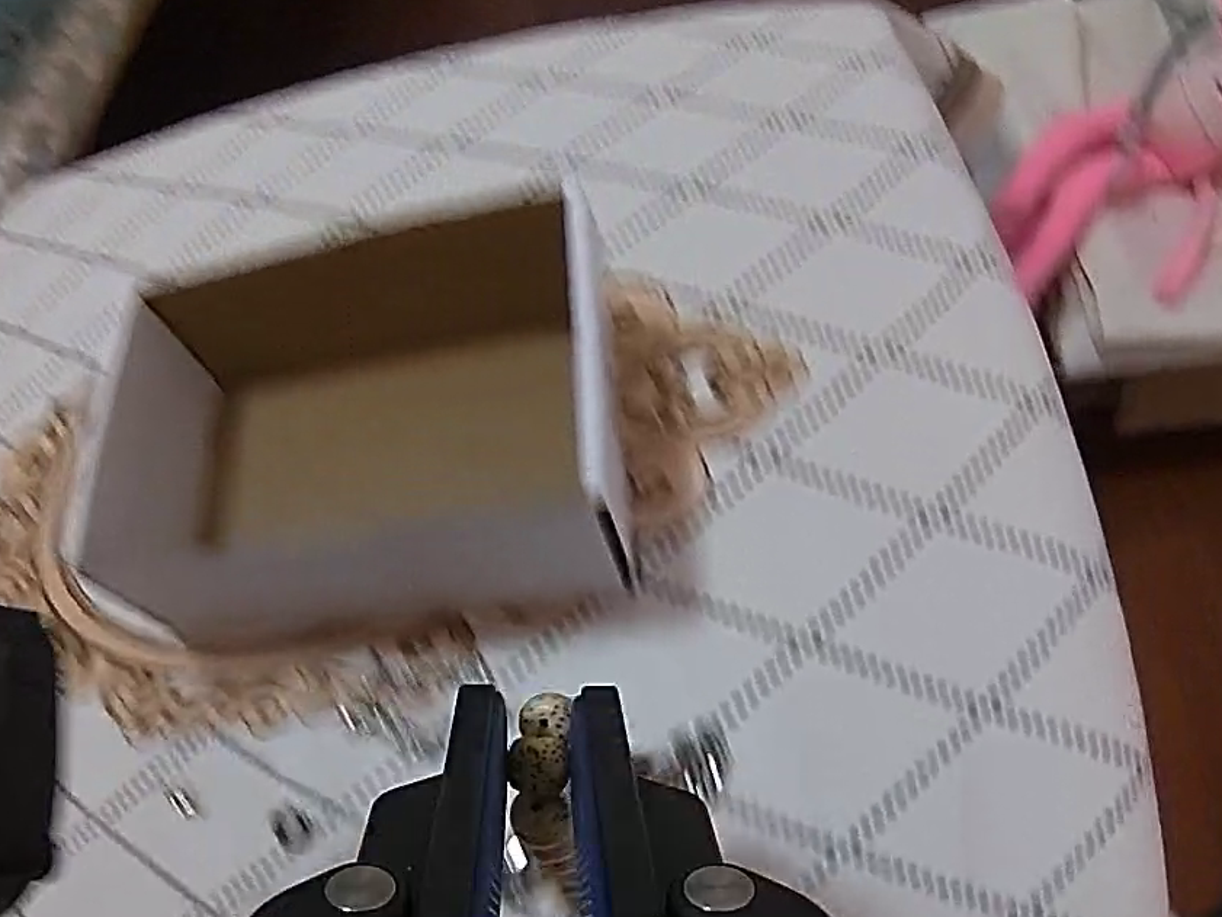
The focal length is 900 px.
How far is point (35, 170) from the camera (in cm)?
58.1
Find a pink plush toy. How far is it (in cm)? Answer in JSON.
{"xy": [1103, 148], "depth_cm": 60.5}
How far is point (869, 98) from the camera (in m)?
0.37
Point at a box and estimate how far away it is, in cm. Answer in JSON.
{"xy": [377, 430], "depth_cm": 34.5}
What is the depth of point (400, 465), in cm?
33.5
